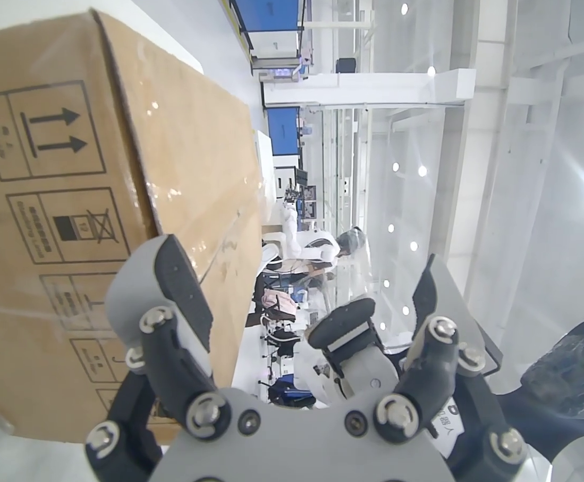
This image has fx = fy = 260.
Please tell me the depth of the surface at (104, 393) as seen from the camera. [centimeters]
About 14.7 cm.
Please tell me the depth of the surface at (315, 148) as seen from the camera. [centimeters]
About 887.8 cm.
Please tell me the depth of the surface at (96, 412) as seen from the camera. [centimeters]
About 15.3 cm.
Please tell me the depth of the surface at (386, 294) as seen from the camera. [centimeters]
About 855.1 cm.
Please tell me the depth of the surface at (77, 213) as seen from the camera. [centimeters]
About 10.3 cm.
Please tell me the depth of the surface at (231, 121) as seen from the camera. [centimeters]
About 25.5 cm.
